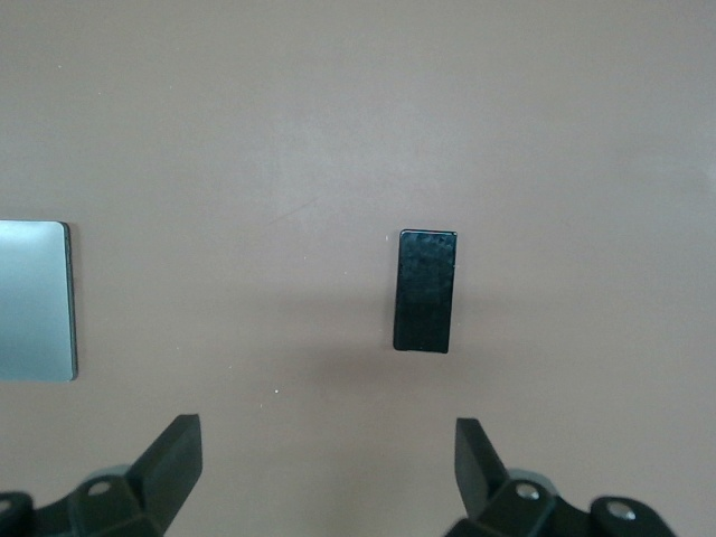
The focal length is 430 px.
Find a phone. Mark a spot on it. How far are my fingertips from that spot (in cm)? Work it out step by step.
Where the fingertips would meet: pixel (332, 427), depth ≈ 16.4 cm
Phone: pixel (426, 256), depth ≈ 55.1 cm
Ahead = object depth - fingertip depth = 55.1 - 16.4 = 38.7 cm
Right of the fingertips ≈ 9.4 cm
Down from the fingertips ≈ -7.7 cm
Total distance = √(ahead² + right² + down²) = √(38.7² + 9.4² + (-7.7)²) = 40.6 cm
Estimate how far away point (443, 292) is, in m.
0.56
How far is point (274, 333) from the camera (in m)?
0.57
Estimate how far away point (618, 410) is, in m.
0.57
